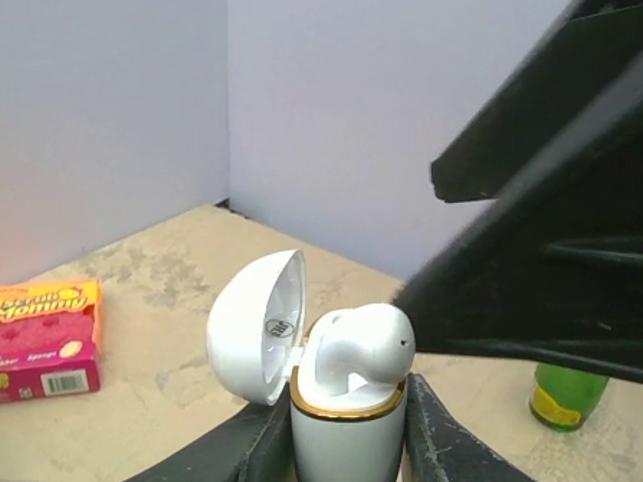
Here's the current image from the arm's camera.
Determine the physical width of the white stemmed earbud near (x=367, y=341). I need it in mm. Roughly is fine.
around 18 millimetres
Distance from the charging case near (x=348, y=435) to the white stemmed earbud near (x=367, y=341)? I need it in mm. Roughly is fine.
around 18 millimetres
